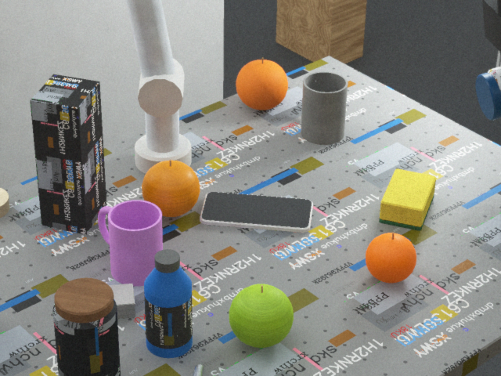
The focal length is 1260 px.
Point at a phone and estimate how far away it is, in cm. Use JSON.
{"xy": [257, 211], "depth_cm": 179.4}
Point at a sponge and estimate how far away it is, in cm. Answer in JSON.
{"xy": [407, 200], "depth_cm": 177.4}
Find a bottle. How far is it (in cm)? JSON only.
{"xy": [168, 307], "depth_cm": 150.0}
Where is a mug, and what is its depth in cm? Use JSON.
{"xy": [323, 107], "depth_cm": 192.5}
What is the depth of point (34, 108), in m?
1.660
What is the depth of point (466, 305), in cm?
163.9
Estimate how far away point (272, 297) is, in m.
1.532
